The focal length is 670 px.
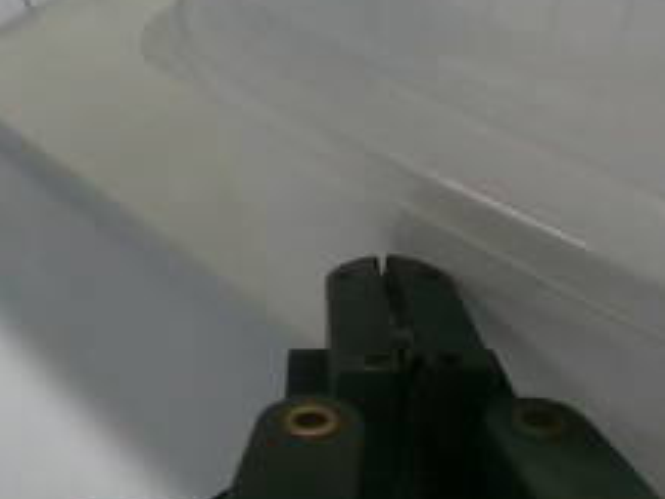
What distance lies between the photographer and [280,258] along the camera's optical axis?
0.518 ft

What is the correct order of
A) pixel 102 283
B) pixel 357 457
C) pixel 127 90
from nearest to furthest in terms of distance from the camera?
pixel 357 457 < pixel 102 283 < pixel 127 90

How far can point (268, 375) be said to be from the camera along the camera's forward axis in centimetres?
15.9

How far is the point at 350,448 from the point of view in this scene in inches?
2.61

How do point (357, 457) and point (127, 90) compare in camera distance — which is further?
point (127, 90)

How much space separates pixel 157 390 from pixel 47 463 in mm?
29

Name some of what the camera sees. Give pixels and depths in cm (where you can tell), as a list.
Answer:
- pale board (105,123): 20.0 cm
- container (626,105)

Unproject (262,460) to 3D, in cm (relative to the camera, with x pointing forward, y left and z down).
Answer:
(6.5, 0.7, 2.1)

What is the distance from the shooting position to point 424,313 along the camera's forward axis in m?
0.09

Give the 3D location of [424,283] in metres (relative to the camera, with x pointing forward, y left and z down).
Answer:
(0.096, -0.013, 0.005)

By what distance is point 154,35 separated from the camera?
22.8cm

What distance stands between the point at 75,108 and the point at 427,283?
153 millimetres

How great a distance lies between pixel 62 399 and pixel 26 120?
9.3 centimetres

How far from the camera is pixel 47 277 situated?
0.18 metres

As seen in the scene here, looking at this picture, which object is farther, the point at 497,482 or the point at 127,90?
the point at 127,90

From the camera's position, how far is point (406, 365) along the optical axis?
0.08m

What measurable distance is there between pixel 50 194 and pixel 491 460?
176 millimetres

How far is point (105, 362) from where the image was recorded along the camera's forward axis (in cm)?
16.6
